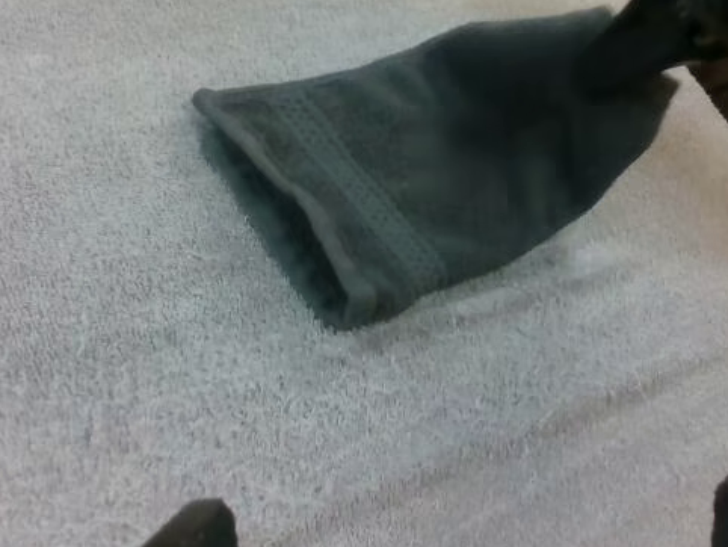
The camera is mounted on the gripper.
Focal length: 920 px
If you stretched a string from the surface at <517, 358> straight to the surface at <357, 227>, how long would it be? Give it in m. approximately 0.093 m
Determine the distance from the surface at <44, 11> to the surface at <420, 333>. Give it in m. approximately 0.211 m
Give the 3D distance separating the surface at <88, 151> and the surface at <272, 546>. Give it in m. approximately 0.173 m
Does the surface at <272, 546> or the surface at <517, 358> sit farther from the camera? the surface at <517, 358>
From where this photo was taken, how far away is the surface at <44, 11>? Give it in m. approximately 0.409 m
